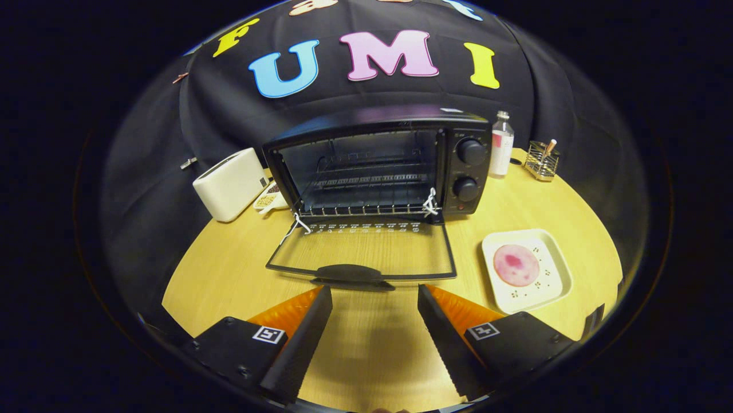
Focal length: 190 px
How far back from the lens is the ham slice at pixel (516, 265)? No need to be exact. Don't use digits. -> twenty centimetres
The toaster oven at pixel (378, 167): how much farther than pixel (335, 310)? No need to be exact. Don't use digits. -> nineteen centimetres
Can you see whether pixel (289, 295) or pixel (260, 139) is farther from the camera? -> pixel (260, 139)
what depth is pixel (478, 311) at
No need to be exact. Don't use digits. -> nine centimetres
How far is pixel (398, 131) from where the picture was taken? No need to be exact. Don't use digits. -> twenty-one centimetres
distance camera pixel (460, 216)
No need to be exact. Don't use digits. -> thirty-one centimetres
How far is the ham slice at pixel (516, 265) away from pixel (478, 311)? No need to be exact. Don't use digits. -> nineteen centimetres
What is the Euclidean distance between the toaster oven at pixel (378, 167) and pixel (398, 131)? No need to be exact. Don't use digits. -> nineteen centimetres
